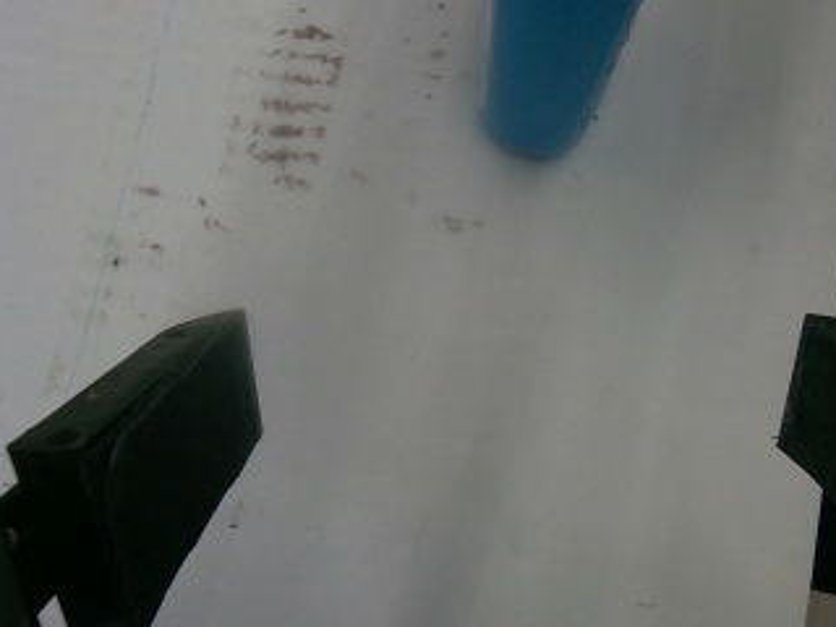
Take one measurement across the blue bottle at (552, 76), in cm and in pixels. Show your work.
Actual size ~ 4.1 cm
Edges: (485, 73), (605, 80)
Size in the image = sqrt((605 - 485)**2 + (80 - 73)**2) = 120 px
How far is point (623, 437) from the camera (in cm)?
22.2
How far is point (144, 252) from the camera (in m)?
0.228
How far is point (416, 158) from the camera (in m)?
0.235
